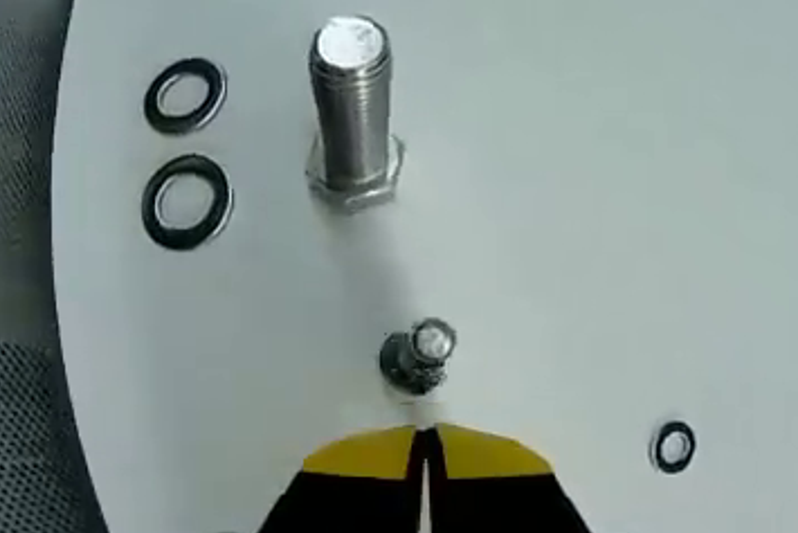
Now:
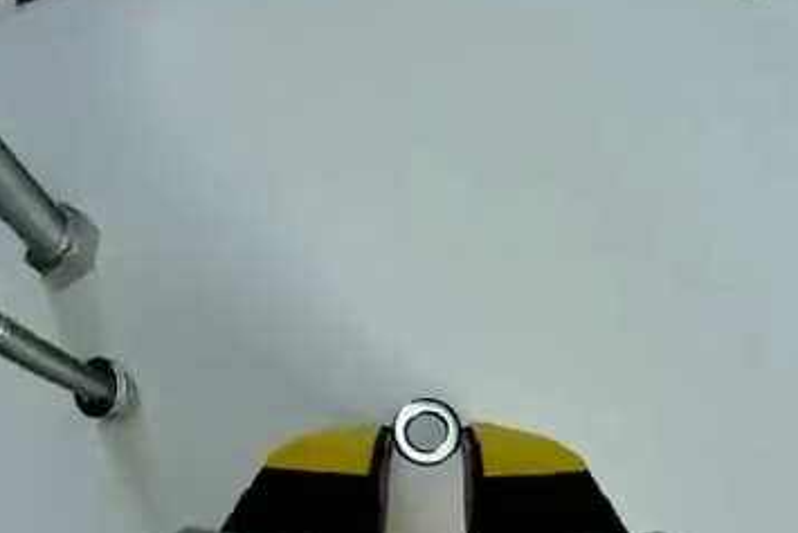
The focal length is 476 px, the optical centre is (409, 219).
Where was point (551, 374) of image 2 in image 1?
[755, 430]
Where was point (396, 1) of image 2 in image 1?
[702, 27]
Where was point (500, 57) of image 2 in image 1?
[776, 133]
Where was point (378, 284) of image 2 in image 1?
[678, 322]
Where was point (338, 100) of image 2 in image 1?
[662, 119]
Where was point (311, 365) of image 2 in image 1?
[617, 380]
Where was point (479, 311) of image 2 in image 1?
[733, 367]
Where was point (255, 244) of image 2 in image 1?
[588, 246]
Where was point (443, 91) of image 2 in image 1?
[739, 150]
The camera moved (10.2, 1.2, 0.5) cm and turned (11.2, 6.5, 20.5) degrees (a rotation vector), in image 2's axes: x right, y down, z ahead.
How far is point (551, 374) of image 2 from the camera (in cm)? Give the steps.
Same point in image 1: (755, 430)
Lens distortion: too large to triangulate
Depth ~ 13.3 cm
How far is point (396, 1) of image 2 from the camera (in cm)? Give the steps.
Same point in image 1: (702, 27)
Lens distortion: too large to triangulate
Depth ~ 23.9 cm
